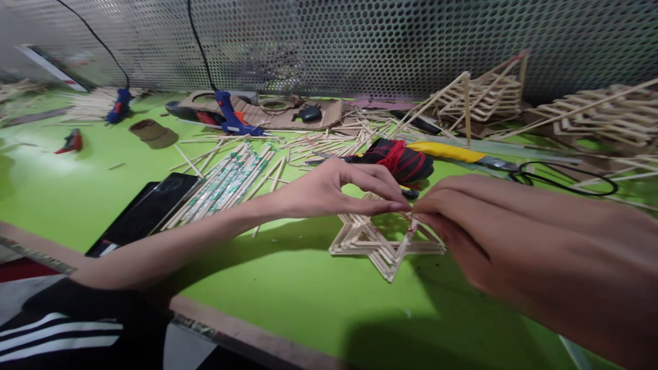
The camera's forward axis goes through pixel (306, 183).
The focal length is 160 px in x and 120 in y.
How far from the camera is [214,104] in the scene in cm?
35.7

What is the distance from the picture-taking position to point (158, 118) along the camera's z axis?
18.85 inches

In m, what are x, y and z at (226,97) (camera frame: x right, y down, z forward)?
(-0.162, -0.230, 0.324)

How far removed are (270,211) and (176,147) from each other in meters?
0.396

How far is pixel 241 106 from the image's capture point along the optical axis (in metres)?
0.401

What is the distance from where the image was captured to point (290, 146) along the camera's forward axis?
0.349m

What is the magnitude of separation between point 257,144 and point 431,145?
1.117 feet

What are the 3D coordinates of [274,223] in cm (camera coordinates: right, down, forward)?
(-4.9, 8.2, 24.5)

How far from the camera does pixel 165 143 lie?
38.7cm

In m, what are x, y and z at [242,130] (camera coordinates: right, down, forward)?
(-0.146, -0.160, 0.368)

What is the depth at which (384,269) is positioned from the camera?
0.178m

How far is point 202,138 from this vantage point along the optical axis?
401 mm

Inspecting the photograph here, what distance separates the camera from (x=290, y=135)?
378 mm

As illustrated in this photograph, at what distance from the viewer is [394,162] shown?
0.718ft

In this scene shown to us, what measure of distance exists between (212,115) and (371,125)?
1.208ft

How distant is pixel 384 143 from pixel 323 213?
0.167m

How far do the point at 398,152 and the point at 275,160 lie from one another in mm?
213
